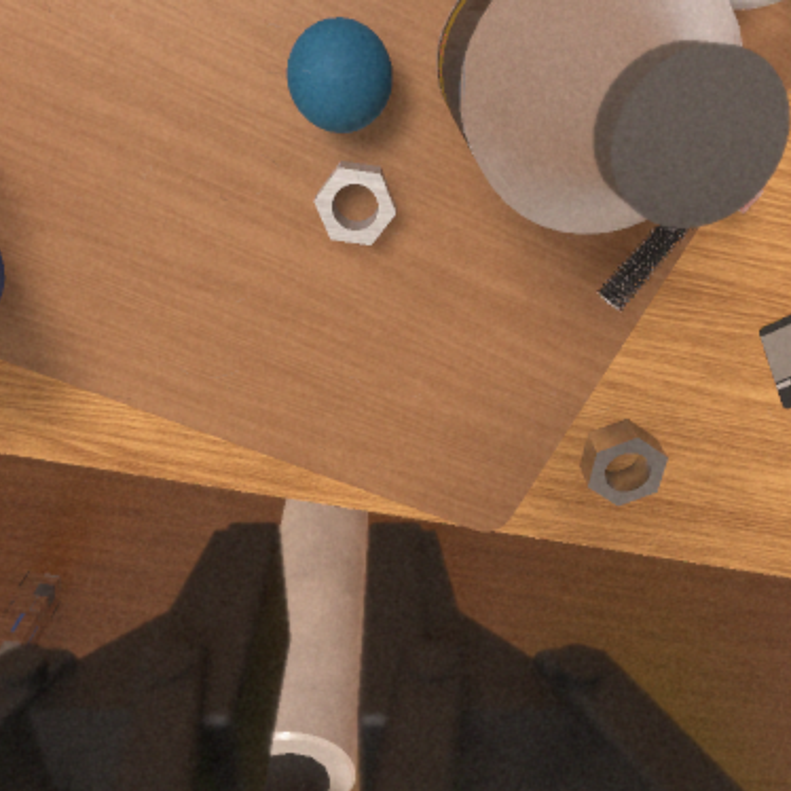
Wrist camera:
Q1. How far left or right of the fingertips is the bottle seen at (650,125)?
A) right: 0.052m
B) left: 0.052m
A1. A

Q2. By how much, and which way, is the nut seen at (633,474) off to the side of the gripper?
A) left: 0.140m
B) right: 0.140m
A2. B

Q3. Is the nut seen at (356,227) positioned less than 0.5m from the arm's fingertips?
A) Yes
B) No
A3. A

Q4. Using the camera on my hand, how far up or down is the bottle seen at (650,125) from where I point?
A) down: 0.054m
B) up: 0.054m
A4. B

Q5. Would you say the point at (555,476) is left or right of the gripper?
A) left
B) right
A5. B

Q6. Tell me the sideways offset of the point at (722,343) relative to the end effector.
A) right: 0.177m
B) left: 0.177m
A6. A

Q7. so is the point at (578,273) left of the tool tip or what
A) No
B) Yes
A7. A

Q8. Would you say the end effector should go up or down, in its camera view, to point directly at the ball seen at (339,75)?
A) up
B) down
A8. A

